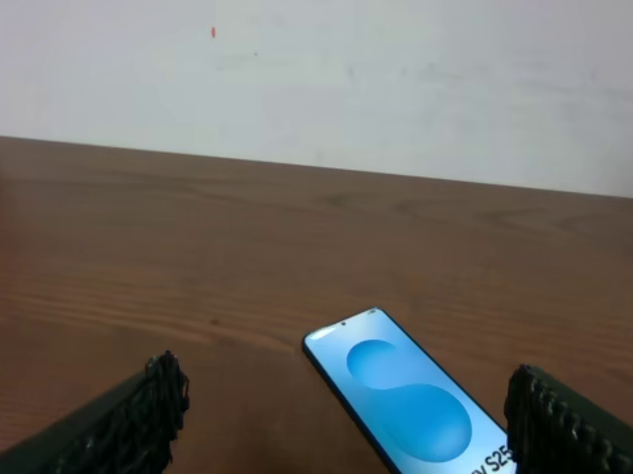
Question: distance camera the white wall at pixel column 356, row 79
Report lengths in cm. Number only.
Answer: 54.9

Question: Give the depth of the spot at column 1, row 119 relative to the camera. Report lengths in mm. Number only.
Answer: 637

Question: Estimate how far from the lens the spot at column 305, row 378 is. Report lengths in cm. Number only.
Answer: 29.8

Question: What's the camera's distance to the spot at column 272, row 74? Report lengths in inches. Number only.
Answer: 22.0

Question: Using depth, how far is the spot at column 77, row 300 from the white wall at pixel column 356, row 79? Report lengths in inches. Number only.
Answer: 15.8

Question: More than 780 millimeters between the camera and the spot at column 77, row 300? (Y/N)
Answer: N

